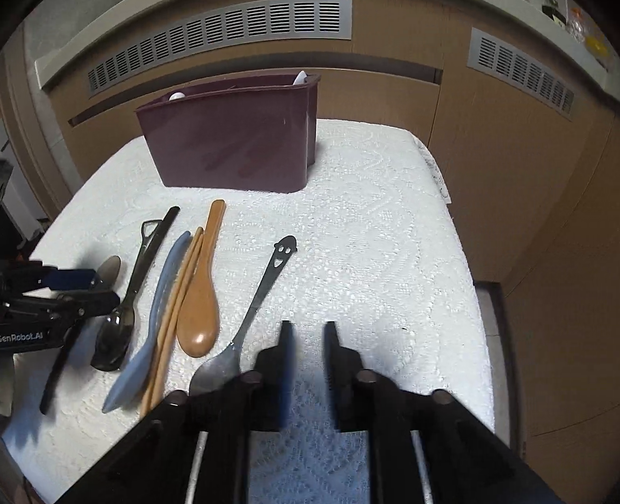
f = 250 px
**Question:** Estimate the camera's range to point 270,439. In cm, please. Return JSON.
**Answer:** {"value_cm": 10.3}

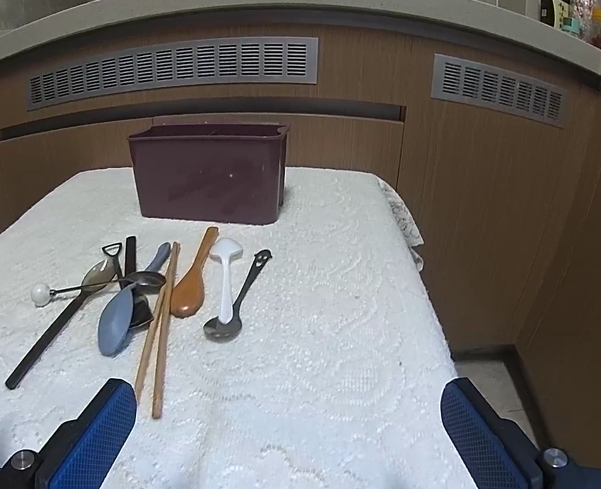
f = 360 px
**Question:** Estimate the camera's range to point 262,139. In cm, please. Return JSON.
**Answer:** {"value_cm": 37.2}

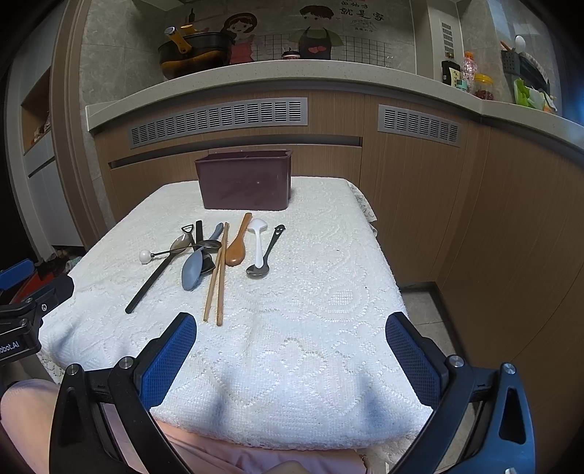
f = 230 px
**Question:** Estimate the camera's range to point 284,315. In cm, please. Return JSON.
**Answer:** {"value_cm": 22.6}

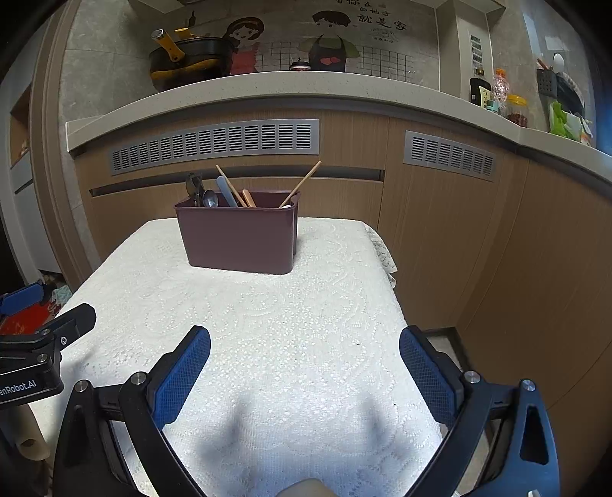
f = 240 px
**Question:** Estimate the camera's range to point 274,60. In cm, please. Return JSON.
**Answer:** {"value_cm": 75.3}

